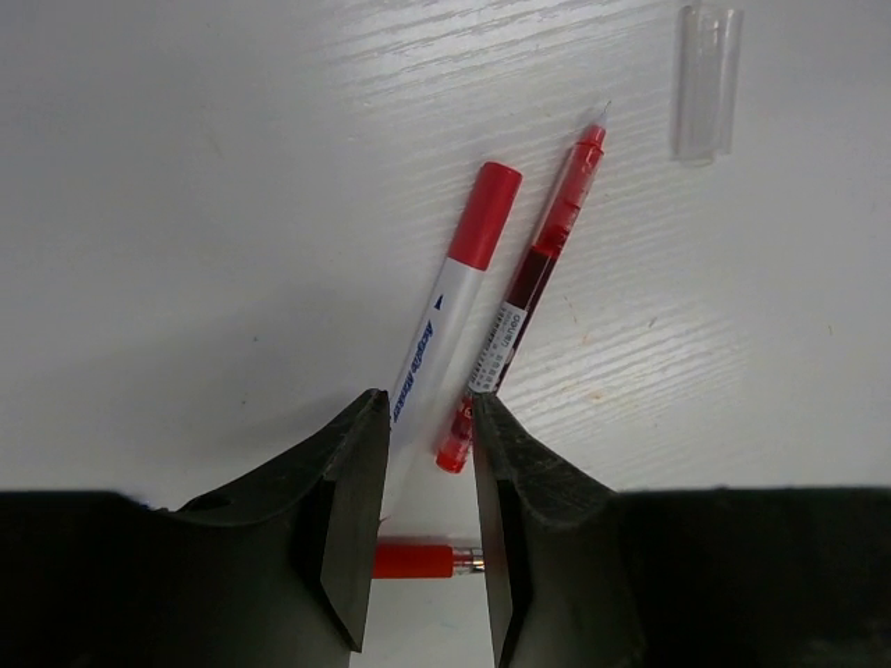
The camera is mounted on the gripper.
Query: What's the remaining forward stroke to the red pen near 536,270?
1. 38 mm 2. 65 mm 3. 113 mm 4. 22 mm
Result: 1
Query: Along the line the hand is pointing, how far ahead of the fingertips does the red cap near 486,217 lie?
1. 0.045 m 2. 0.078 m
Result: 1
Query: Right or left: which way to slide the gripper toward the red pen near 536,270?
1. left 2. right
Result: 2
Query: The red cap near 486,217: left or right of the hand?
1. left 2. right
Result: 2
